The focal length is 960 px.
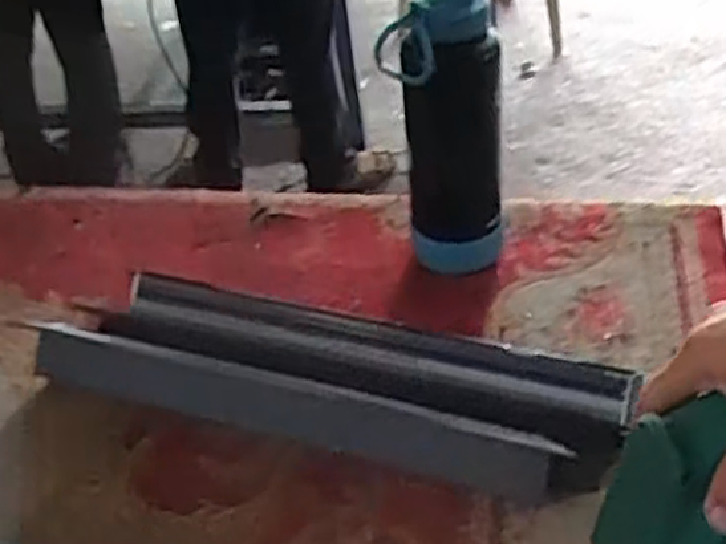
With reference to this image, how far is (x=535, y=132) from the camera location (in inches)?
99.46

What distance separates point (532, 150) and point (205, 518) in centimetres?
184.7

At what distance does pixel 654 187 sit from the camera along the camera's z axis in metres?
2.319

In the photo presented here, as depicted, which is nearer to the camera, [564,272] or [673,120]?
[564,272]

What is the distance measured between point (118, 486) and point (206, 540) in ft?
0.335

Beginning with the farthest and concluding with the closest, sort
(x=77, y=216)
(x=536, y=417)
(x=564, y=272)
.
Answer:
(x=77, y=216) → (x=564, y=272) → (x=536, y=417)

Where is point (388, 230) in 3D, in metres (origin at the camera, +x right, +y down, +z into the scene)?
(0.027, -0.045, 1.031)

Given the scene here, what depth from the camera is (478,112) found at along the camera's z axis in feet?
2.931

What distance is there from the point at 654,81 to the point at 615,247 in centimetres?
176.5

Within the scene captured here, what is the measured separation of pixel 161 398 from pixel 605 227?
1.538ft

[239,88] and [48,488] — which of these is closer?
[48,488]

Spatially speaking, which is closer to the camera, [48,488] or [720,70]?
[48,488]

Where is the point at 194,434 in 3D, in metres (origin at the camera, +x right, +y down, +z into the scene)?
(-0.144, 0.139, 0.823)

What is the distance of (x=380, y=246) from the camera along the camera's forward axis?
100.6cm

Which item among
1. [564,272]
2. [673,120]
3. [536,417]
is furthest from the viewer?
[673,120]

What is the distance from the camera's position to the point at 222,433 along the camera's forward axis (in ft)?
2.696

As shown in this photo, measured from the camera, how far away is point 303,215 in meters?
1.026

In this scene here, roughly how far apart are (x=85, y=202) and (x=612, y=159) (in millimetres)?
1600

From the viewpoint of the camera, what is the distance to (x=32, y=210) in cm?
109.2

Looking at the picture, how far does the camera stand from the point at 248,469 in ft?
2.618

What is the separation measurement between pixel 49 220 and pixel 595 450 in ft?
2.164

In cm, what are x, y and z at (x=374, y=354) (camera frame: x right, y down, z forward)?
(1.0, 7.1, 82.3)

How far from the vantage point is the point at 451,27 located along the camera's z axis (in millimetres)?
766
